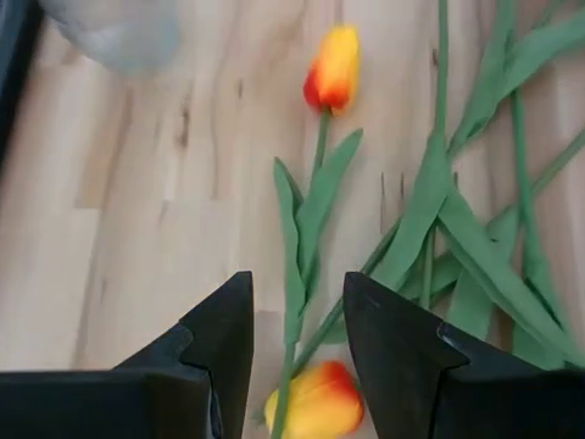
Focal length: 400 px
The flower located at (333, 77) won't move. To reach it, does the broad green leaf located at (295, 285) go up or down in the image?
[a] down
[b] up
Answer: b
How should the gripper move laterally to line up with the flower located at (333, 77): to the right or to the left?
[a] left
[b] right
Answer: b
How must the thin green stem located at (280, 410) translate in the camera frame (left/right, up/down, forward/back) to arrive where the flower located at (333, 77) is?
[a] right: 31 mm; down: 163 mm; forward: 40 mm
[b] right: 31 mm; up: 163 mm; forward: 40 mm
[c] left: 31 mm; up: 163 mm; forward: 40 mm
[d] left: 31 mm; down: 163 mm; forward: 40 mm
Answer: b
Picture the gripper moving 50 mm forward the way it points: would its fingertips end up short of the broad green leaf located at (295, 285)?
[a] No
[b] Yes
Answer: b
